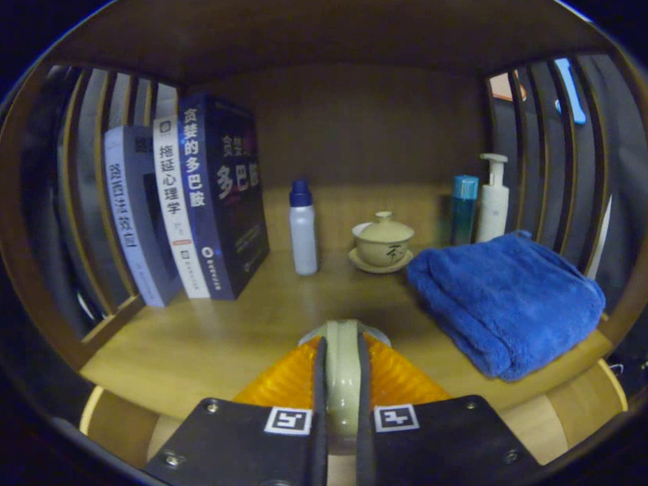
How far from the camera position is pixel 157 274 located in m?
0.26

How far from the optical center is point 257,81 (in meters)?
0.33

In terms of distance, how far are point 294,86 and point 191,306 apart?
395mm

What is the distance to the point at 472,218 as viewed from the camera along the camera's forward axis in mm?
328

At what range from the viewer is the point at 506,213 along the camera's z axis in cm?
30.8

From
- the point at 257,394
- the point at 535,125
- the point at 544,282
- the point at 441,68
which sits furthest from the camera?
the point at 441,68

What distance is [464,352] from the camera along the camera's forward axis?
0.564 feet

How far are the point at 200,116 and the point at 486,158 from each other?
36.6 centimetres

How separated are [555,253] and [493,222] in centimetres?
12.8

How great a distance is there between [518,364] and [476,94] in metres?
0.47

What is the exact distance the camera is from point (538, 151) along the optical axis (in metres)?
0.23

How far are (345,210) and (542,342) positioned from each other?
346mm

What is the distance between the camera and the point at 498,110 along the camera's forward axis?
11.84 inches

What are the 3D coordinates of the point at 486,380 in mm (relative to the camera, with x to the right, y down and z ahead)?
(121, 120, 137)

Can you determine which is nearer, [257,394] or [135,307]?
[257,394]

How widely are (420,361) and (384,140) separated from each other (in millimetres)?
354

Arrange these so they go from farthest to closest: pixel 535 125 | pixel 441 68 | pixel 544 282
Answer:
pixel 441 68
pixel 535 125
pixel 544 282

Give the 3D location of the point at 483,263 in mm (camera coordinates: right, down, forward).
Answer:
(155, 23, 214)

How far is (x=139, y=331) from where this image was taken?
0.707ft

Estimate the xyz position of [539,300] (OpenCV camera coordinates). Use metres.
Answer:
(0.173, 0.054, 0.147)

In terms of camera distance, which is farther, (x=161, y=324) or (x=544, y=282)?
(x=161, y=324)

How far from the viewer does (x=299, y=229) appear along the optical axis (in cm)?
31.7
